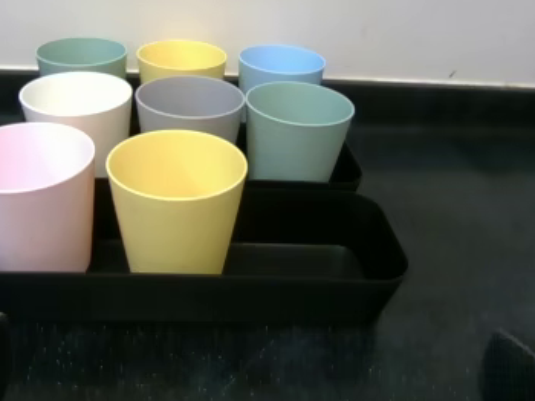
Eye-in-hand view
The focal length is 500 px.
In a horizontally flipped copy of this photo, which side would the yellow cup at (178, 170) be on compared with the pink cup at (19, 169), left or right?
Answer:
Left.
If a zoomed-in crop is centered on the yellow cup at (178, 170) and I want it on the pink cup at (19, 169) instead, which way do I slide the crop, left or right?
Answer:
Left.
